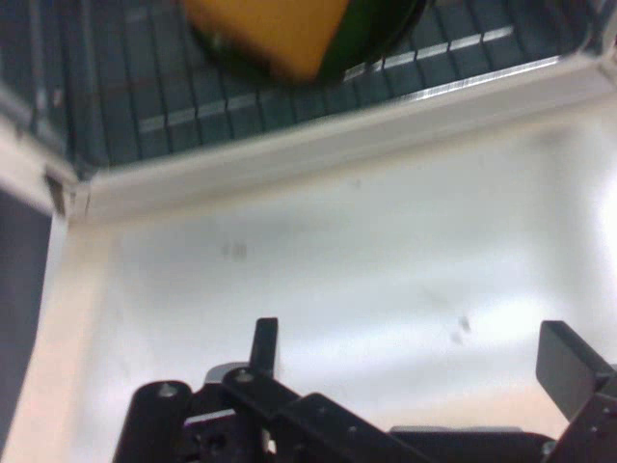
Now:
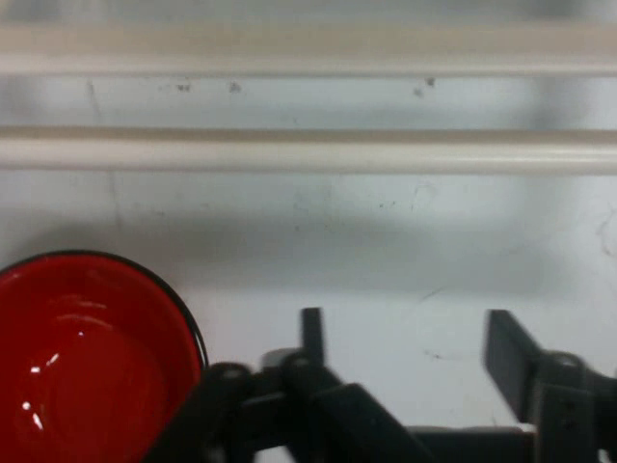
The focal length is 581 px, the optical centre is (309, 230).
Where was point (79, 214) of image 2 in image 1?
out of view
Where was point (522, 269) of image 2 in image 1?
out of view
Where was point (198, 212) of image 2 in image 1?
out of view
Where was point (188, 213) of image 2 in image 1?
out of view
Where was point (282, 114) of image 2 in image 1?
[344, 388]
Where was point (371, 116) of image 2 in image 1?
[430, 372]
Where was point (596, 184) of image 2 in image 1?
out of view
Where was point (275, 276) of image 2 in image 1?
out of view
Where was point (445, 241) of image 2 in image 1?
out of view
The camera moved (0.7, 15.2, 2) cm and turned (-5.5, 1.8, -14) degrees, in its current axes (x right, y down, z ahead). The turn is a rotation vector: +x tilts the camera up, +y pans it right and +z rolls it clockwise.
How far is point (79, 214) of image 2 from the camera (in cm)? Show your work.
In image 1: out of view, so can't triangulate
Depth by eye ≈ 40.1 cm
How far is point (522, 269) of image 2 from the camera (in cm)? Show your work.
In image 1: out of view, so can't triangulate
Depth by eye ≈ 39.3 cm
